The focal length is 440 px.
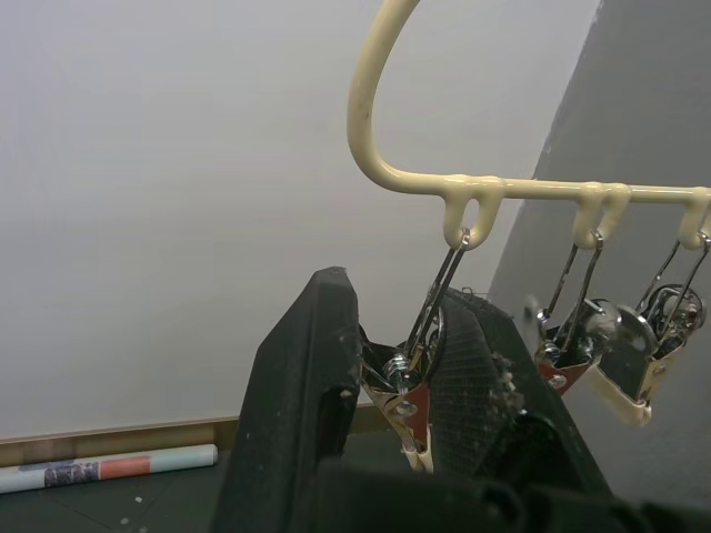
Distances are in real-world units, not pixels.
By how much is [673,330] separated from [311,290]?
6.83 inches

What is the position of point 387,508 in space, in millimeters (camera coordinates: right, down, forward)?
(4, 28, 51)

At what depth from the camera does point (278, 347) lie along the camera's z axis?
72mm

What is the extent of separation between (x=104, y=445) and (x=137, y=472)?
0.091 metres

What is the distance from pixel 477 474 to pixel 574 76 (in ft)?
3.115

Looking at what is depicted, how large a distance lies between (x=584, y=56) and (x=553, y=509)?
94.8 cm

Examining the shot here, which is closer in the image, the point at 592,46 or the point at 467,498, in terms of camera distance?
the point at 467,498

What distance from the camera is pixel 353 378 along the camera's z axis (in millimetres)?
67

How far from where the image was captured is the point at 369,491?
0.052m

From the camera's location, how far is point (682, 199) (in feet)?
0.494

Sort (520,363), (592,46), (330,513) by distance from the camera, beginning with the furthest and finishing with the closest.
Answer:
1. (592,46)
2. (520,363)
3. (330,513)

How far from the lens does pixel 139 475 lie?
94.2 cm

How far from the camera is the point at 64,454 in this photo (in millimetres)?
875

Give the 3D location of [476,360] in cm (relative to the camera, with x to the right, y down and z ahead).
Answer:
(2.0, 1.6, 7.4)

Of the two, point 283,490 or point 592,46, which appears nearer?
point 283,490

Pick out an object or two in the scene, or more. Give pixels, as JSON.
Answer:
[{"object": "end clip", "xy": [406, 391]}]

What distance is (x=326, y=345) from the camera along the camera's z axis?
0.071 m

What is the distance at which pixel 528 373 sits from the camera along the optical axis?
6.9cm
